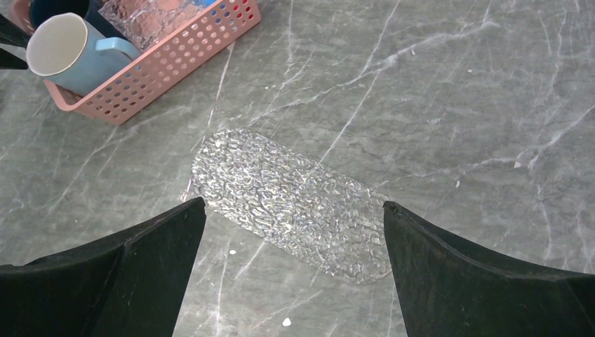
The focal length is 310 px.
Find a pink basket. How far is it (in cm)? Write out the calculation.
Position in the image: (114, 102)
Opposite edges: (65, 110), (260, 20)
Size in the image = √((260 − 65)² + (110 − 20)²) = 215 px
Actual size ≈ 28.5 cm
Depth = focal length × actual size ÷ size in the image = 310 × 28.5 ÷ 215 = 41.1 cm
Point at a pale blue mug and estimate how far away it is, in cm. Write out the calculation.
Position in the image: (75, 57)
Opposite edges: (63, 87), (94, 28)
Size in the image = √((94 − 63)² + (87 − 28)²) = 67 px
Actual size ≈ 8.0 cm
Depth = focal length × actual size ÷ size in the image = 310 × 8.0 ÷ 67 = 37.0 cm
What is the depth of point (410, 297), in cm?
10.9
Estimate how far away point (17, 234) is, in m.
0.43
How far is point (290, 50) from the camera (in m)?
0.44
